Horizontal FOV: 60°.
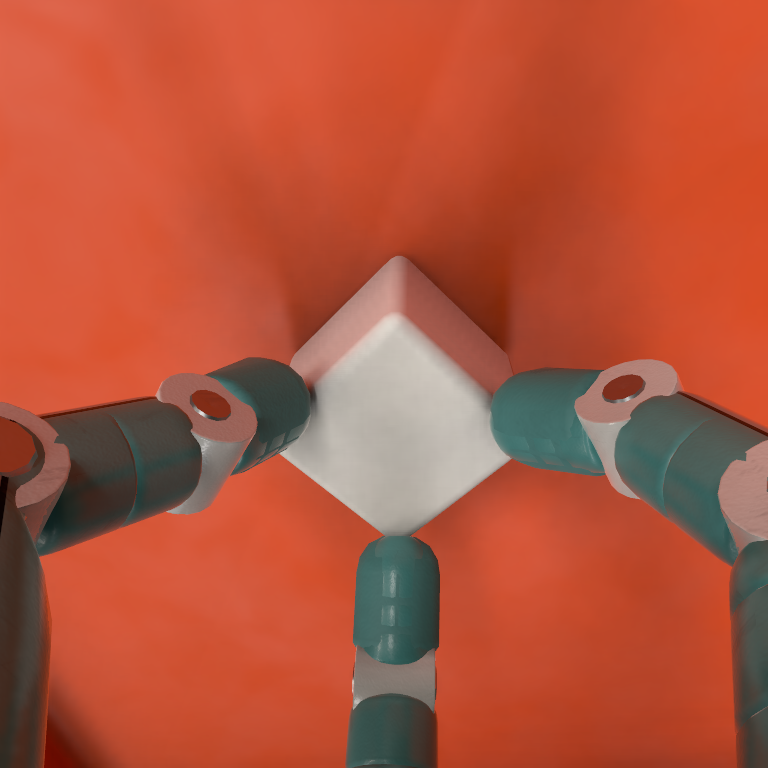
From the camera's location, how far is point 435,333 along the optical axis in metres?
0.13

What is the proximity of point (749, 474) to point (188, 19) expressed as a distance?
5.14 inches

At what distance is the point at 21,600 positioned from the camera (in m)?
0.06

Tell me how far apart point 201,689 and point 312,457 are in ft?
0.46

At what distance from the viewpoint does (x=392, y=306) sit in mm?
124

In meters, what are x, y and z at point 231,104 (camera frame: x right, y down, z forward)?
(-0.032, -0.059, 0.141)

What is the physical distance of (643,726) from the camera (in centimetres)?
23.0

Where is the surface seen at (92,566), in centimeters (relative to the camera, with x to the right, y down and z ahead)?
(-9.0, 5.7, 20.5)

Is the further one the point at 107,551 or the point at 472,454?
the point at 107,551

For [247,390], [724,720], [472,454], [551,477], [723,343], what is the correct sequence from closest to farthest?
[247,390], [472,454], [723,343], [551,477], [724,720]

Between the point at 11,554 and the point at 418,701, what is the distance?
3.52 inches

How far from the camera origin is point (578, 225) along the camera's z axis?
5.90 inches

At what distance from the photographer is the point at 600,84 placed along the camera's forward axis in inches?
5.36

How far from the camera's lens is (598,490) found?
18.4 cm

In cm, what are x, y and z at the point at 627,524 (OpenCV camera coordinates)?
(6.9, 4.0, 18.9)

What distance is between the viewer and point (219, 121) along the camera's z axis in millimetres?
142

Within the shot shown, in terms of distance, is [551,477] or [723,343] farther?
[551,477]

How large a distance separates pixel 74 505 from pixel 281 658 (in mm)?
161

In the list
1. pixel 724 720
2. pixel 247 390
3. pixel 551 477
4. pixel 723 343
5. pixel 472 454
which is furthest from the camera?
pixel 724 720

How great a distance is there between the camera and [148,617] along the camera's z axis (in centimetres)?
21.4

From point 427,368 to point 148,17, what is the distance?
9.1 centimetres

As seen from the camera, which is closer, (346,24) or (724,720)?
(346,24)

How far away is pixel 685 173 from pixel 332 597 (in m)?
0.15
